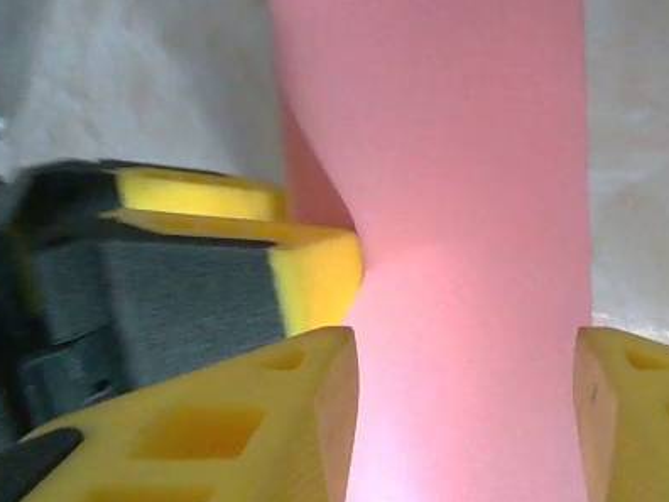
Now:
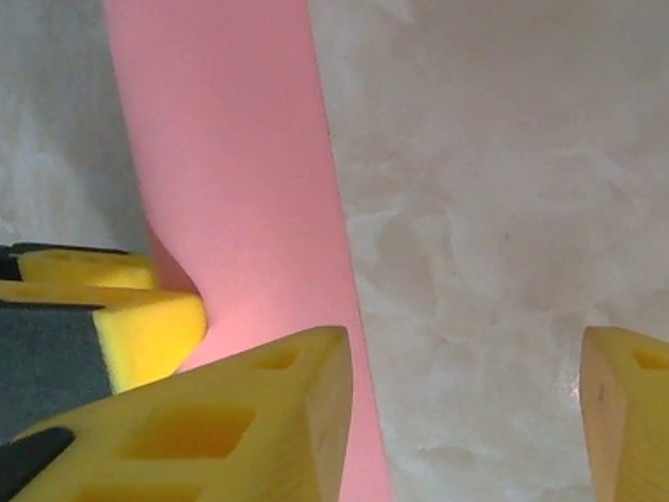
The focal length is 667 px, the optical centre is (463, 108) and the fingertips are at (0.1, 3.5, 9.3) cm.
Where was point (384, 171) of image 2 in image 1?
[635, 123]
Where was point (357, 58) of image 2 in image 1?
out of view
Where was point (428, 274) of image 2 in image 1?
out of view
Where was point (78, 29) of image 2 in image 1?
out of view
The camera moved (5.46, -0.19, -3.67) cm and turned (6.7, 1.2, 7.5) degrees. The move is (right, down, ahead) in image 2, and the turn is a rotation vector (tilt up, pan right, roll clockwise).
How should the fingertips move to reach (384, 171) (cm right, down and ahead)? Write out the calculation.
In image 1: (635, 123)
Lens distortion: small
Without the rotation = (635, 123) rotated by (-6.7, -1.2, -7.5) degrees = (627, 179)
Disparity in x = 627 - 384 = 243 px
Pixels from centre = 627 - 463 = 164 px
Depth = (focal length · move right - pixels from centre · move ahead) / disparity = (667 · 5.46 - 164 · (-3.67)) / 243 = (3641.82 - (-601.88)) / 243 = 4243.7 / 243 = 17.5 cm
Right of the camera = (x - centre x) · depth / focal length = (384 - 463) · 17.5 / 667 = -2.1 cm
Down from the camera = (y - centre y) · depth / focal length = (171 - 108) · 17.5 / 667 = 1.7 cm
Offset = (right, down, depth) - fingertips = (-2.1, 1.7, 17.5) - (0.1, 3.5, 9.3) = (-2.2, -1.8, 8.2) cm
Between the fingers? no
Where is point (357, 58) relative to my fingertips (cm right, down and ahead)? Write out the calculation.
In image 1: out of view, so can't triangulate
Depth by eye ≈ 17.4 cm
Right of the camera = (x - centre x) · depth / focal length = (357 - 463) · 17.4 / 667 = -2.8 cm
Down from the camera = (y - centre y) · depth / focal length = (58 - 108) · 17.4 / 667 = -1.3 cm
Offset = (right, down, depth) - fingertips = (-2.8, -1.3, 17.4) - (0.1, 3.5, 9.3) = (-2.9, -4.8, 8.1) cm
Between the fingers? no
